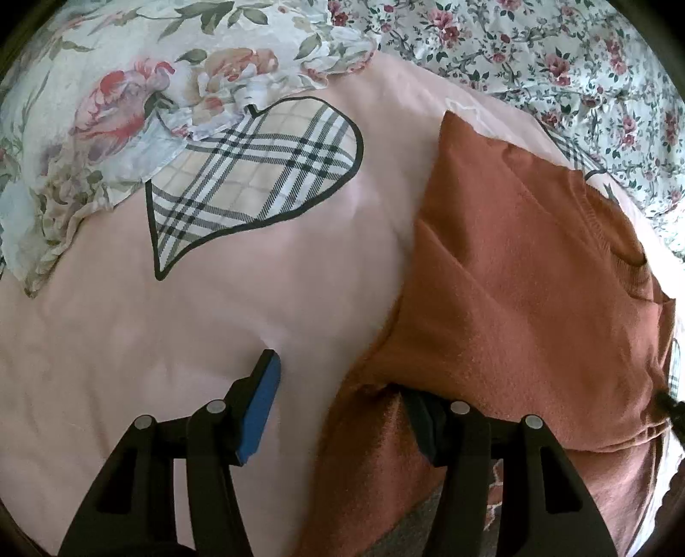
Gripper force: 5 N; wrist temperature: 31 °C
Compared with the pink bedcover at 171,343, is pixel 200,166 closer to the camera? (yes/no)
No.
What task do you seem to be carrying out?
You seem to be handling or folding a garment on a bed.
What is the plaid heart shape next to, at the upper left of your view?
A floral pillow or cloth
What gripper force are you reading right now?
The gripper force reads 5 N.
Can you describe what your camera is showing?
A rust-coloured garment lies on a pink cover with a plaid heart design, with floral fabric along the top and black gripper parts at the bottom.
